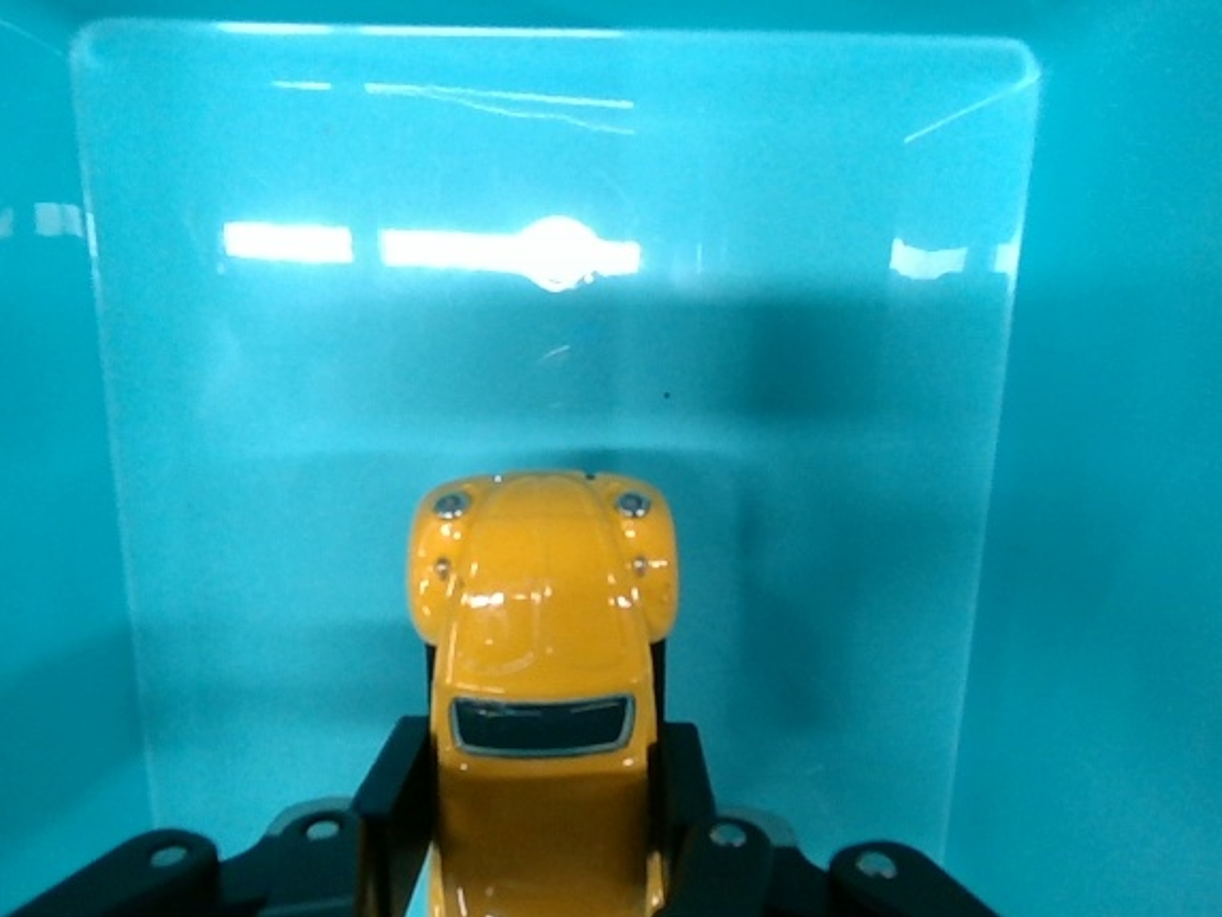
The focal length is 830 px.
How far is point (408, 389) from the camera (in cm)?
20.4
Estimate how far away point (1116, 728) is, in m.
0.167
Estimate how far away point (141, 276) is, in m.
0.197
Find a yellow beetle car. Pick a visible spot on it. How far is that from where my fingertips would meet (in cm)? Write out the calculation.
Where the fingertips would meet: pixel (545, 797), depth ≈ 16.4 cm
Yellow beetle car: pixel (542, 692), depth ≈ 13.4 cm
Forward = object depth - fingertip depth = 13.4 - 16.4 = -3.0 cm
Right of the fingertips ≈ 0.1 cm
Down from the fingertips ≈ -2.9 cm
Total distance = sqrt(forward^2 + right^2 + down^2) = sqrt((-3.0)^2 + 0.1^2 + (-2.9)^2) = 4.2 cm
